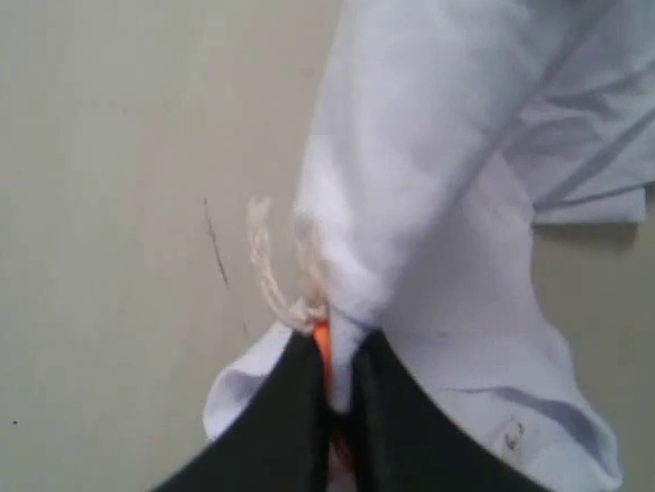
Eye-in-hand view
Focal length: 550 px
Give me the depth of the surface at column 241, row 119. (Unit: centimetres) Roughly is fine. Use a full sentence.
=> The surface at column 241, row 119 lies at roughly 37 centimeters from the camera.
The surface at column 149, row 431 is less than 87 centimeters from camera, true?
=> yep
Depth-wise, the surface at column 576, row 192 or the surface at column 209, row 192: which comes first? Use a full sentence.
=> Out of the surface at column 576, row 192 and the surface at column 209, row 192, closest to the camera is the surface at column 576, row 192.
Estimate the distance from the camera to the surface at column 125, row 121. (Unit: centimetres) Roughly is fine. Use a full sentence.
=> The distance between the lens and the surface at column 125, row 121 is 39 centimeters.
